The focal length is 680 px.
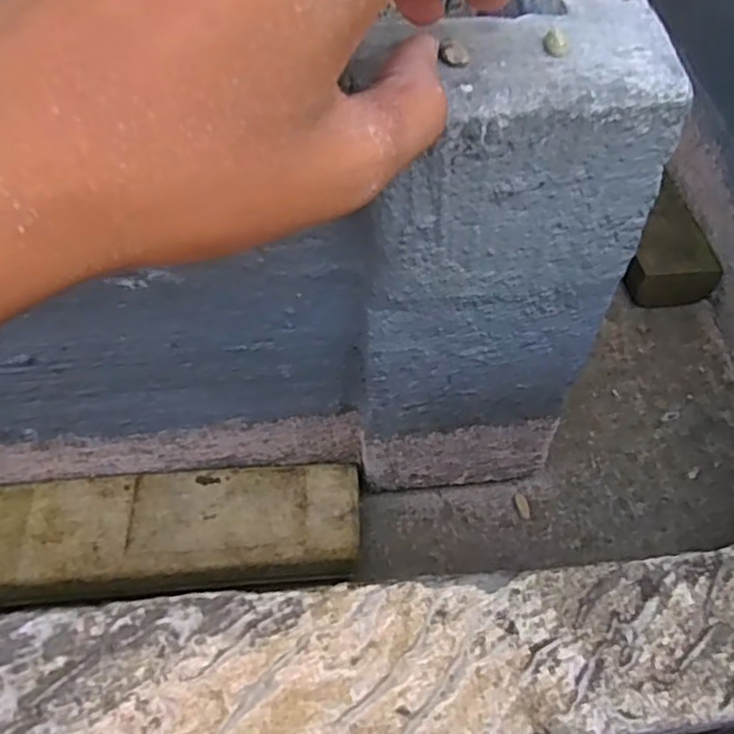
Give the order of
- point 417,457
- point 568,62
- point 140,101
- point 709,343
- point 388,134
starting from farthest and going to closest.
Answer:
point 709,343
point 417,457
point 568,62
point 388,134
point 140,101

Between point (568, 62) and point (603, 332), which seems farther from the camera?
point (603, 332)

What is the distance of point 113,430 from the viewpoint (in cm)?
33.9

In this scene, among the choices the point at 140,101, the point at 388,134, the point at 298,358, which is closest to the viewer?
the point at 140,101

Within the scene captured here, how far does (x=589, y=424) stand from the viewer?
42.6cm

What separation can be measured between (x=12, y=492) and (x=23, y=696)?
25.7cm

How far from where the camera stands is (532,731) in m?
0.127

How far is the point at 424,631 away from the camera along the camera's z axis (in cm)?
13.9

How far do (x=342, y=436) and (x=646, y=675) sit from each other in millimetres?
242

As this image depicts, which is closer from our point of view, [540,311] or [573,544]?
[540,311]

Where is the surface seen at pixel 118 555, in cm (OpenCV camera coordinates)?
(-11.9, 9.2, 33.9)

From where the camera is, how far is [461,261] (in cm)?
24.5

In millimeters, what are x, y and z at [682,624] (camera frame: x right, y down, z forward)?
(67, 55, 139)

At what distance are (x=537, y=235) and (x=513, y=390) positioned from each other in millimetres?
98

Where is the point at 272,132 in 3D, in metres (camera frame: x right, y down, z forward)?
(-0.017, -0.044, 0.132)

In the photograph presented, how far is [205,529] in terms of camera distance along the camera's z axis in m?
0.346

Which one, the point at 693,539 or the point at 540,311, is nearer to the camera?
the point at 540,311

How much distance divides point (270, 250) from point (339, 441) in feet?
0.461

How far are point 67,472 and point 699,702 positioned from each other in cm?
32.1

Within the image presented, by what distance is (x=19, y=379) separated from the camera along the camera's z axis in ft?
0.989

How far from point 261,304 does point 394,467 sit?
5.01 inches

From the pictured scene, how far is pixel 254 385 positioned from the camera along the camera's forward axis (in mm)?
321

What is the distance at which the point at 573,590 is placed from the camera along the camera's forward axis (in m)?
0.144
